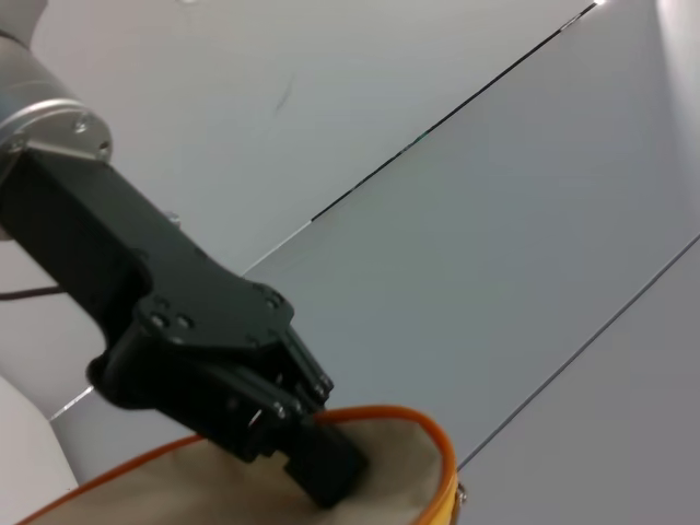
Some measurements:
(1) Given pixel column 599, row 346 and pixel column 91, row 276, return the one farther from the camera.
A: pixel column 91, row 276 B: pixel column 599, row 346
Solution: B
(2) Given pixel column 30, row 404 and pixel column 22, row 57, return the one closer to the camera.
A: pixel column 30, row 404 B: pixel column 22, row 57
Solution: B
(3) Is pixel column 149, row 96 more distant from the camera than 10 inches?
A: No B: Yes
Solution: B
